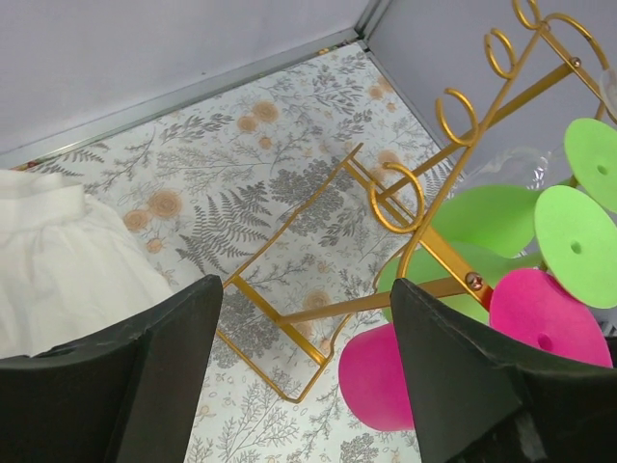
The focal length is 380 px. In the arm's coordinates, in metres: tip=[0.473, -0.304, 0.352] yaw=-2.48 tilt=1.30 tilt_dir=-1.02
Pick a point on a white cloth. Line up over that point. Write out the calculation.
White cloth: at (75, 274)
Going straight down, the gripper lands at: (199, 356)
Error right in the image ≈ -0.135 m
Error up in the image ≈ 0.068 m
Image right, in the arm's axes = (cos(yaw), sin(yaw)) = (cos(-2.48), sin(-2.48)) = (-0.789, -0.614)
Image up, in the arm's axes = (-sin(yaw), cos(yaw)) = (0.614, -0.789)
Move = error right × image right + error up × image up = -0.135 × (-0.789, -0.614) + 0.068 × (0.614, -0.789) = (0.148, 0.029) m
Target = tip + move = (0.473, -0.304) + (0.148, 0.029) = (0.621, -0.275) m
Distance to move = √(0.148² + 0.029²) = 0.151 m
Lined up already (within 0.02 m)? 0.151 ≥ 0.02, so no
